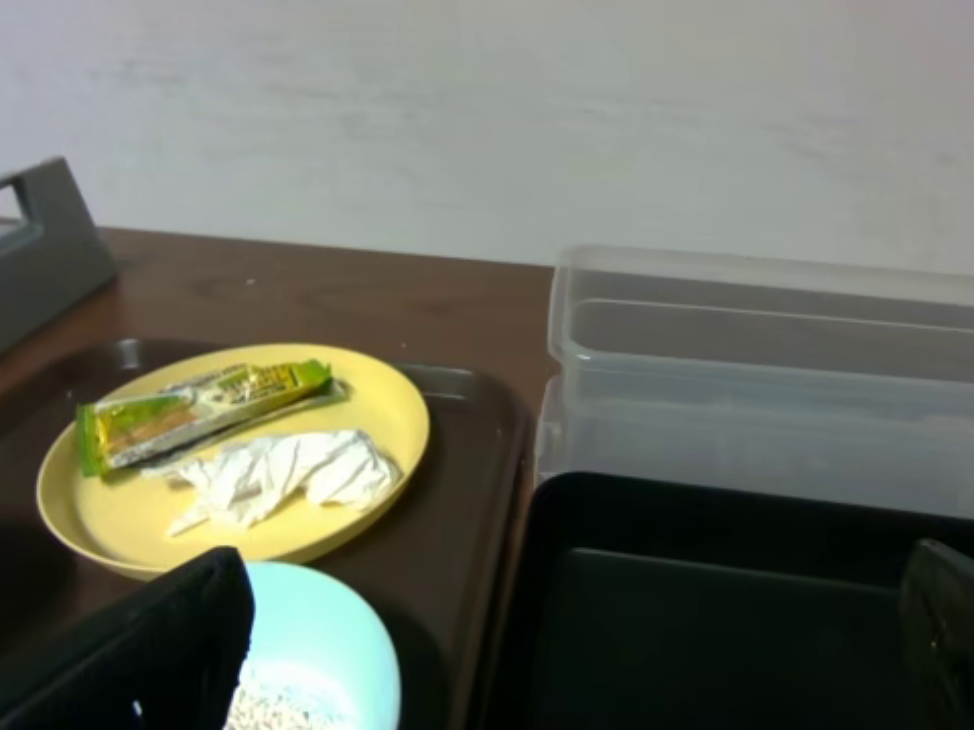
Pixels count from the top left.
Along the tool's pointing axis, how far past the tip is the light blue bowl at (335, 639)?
Estimated 9.7cm.
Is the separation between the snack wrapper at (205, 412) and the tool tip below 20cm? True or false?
false
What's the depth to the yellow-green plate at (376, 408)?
Approximately 39.2cm.
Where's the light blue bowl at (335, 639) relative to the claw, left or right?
Confirmed: left.
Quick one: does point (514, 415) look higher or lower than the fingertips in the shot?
In the shot, point (514, 415) appears higher than the fingertips.
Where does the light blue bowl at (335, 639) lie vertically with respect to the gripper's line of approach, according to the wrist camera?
Just 11.4cm down.
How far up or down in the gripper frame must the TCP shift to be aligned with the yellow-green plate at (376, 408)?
Shift 11.7cm down.
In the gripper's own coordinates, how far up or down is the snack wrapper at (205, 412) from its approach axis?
Move the gripper 10.7cm down.
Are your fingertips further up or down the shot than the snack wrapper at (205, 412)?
The fingertips are further down in the shot.
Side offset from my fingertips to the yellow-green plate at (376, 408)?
Around 11.2cm left.
